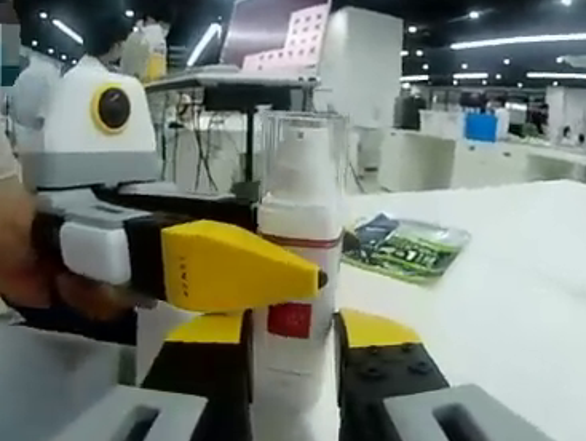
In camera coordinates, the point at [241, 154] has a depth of 176.6 centimetres.
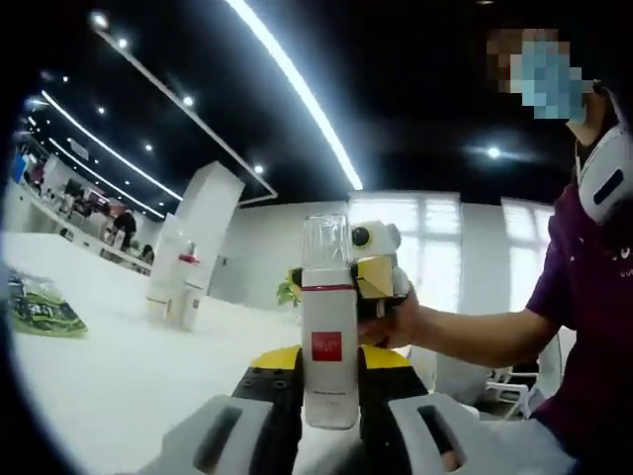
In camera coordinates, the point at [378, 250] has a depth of 22.0 centimetres.
